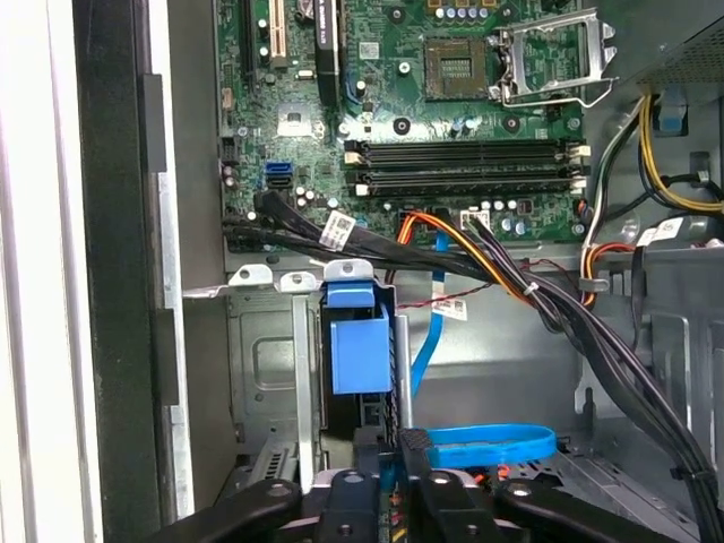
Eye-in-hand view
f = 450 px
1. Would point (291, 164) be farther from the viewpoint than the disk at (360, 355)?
yes
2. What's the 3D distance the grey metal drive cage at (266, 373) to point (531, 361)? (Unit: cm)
18.9cm
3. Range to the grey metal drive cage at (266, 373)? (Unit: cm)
31.1cm
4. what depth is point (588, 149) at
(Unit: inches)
11.3in
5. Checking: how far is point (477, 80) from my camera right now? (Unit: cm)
30.1cm
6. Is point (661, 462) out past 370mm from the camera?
no
